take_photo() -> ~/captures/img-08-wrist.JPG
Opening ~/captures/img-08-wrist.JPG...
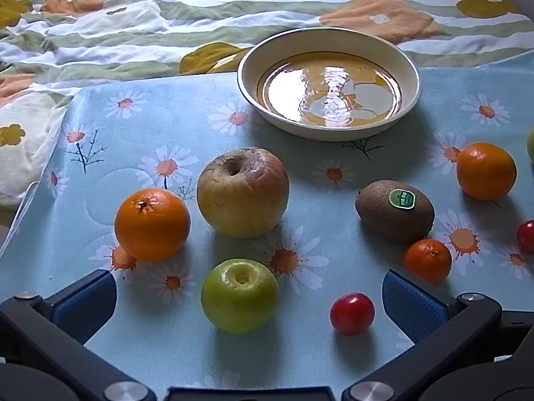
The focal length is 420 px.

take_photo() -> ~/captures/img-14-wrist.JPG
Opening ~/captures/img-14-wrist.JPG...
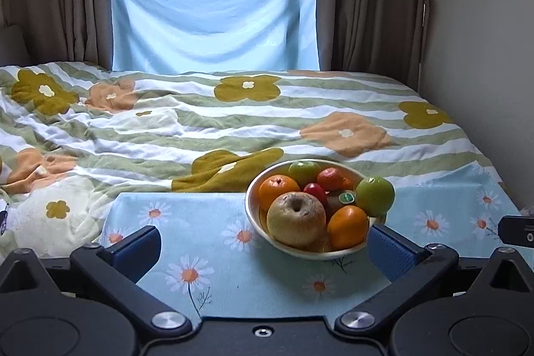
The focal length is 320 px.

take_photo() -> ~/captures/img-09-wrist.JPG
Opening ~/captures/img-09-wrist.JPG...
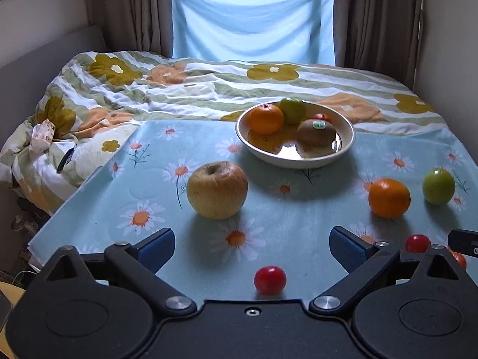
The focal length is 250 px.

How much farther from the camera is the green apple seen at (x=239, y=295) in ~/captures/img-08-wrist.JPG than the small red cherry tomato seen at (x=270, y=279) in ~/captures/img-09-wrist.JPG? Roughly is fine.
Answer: 39 mm
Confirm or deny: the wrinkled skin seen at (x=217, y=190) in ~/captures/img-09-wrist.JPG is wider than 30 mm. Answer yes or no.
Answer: yes
